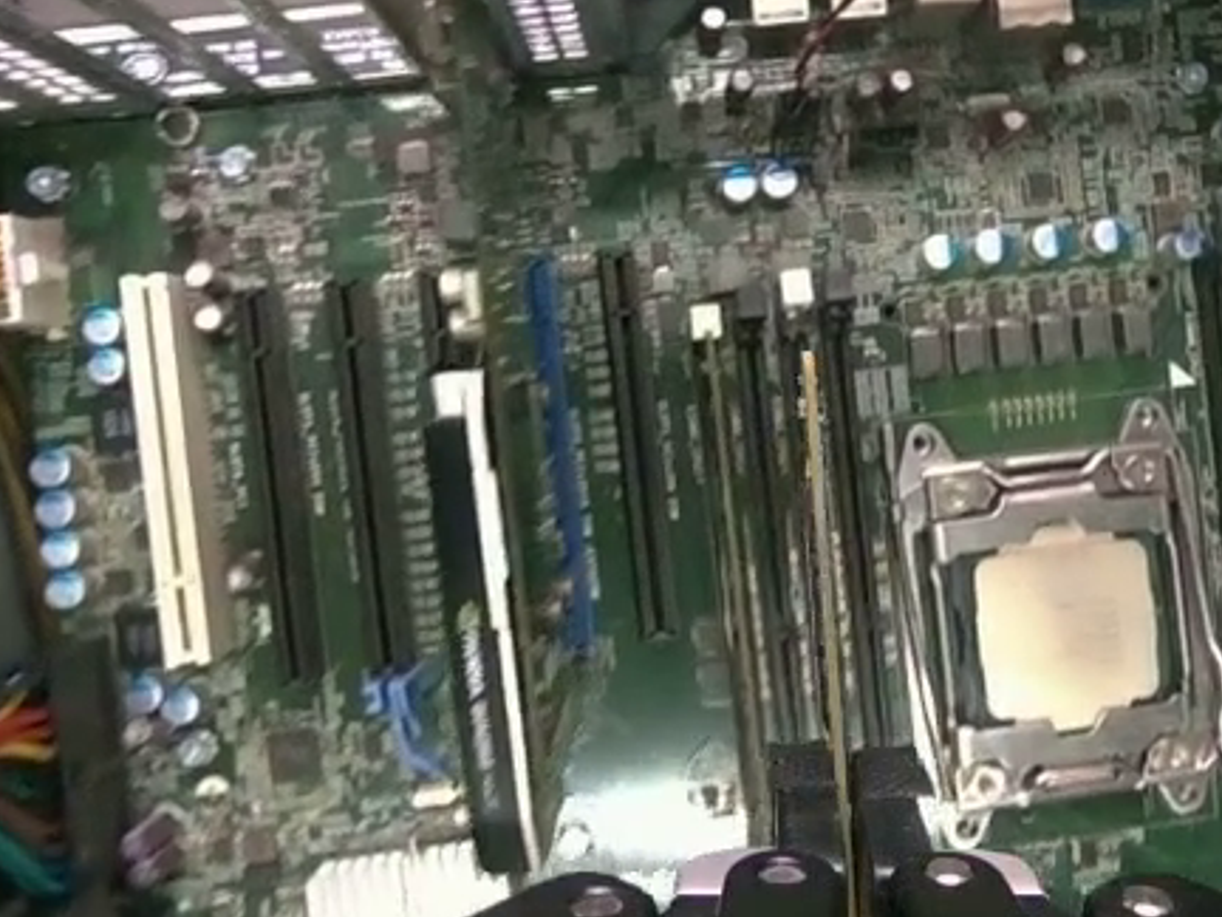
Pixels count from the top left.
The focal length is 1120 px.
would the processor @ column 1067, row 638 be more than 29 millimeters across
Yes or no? yes
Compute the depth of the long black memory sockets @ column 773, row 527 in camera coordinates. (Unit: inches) Its depth is about 10.5 inches.
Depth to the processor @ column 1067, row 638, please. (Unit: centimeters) About 26.7 centimeters from the camera.
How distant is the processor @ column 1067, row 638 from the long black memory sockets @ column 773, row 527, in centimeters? Close to 7.5 centimeters.
